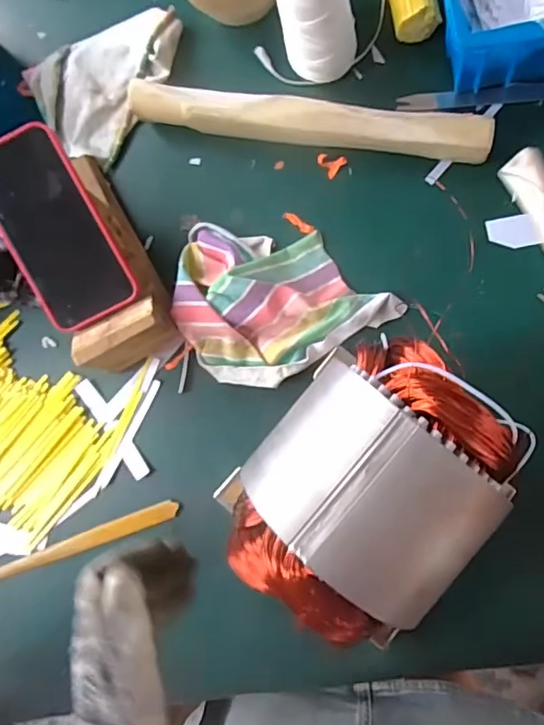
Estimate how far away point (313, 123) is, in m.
0.487
